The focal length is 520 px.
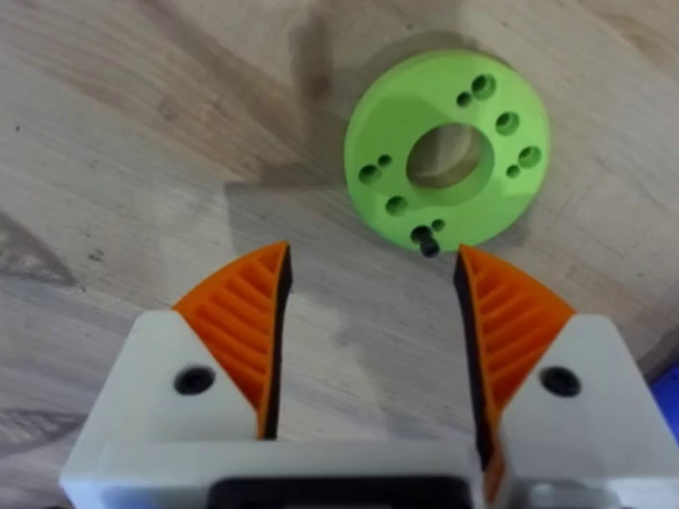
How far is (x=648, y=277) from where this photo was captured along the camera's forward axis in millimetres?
281

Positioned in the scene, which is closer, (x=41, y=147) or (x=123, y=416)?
(x=123, y=416)

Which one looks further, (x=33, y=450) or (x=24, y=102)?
(x=33, y=450)

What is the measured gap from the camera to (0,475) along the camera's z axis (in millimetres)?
332

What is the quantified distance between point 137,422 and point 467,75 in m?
0.17

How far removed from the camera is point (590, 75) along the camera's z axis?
0.22 m

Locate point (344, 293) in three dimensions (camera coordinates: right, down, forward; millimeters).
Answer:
(3, 21, 275)

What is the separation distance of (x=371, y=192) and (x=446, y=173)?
0.136 ft

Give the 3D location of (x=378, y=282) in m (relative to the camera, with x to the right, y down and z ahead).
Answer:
(0.021, 0.015, 0.272)

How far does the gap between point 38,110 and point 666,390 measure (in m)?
0.36

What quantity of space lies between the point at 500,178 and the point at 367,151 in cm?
6.1

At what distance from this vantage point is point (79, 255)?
0.835 ft

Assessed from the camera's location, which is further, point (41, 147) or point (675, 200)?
point (675, 200)

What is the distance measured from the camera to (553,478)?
0.337 feet

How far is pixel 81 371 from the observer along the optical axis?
0.957 feet

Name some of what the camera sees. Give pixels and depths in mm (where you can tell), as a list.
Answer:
- green ring (446, 159)
- small dark screw (427, 245): 230 mm

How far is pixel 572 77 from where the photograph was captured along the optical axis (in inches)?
8.74

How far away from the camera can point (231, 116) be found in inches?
8.81
